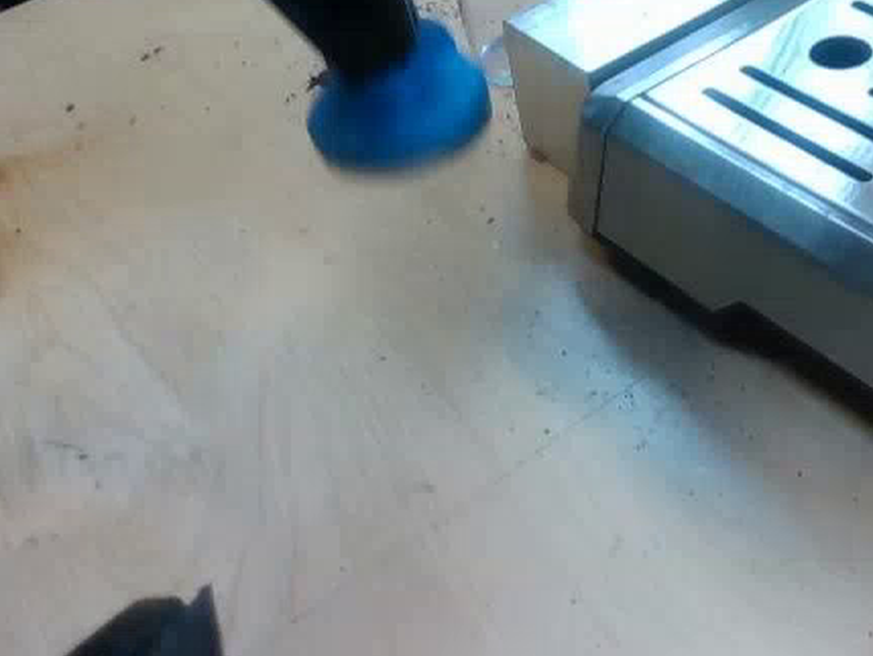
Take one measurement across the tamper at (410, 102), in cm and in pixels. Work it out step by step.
Actual size ≈ 4.7 cm
Edges: (321, 154), (476, 64)
Apparent size = sqrt((476 - 321)^2 + (154 - 64)^2) = 179 px
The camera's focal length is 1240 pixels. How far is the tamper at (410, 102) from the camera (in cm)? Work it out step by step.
Depth = focal length * actual size / apparent size = 1240 * 4.7 / 179 = 32.6 cm
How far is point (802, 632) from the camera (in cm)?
30.6
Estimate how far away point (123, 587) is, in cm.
34.5
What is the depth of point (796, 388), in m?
0.36
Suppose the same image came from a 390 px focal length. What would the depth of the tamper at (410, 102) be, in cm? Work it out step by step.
Depth = focal length * actual size / apparent size = 390 * 4.7 / 179 = 10.2 cm
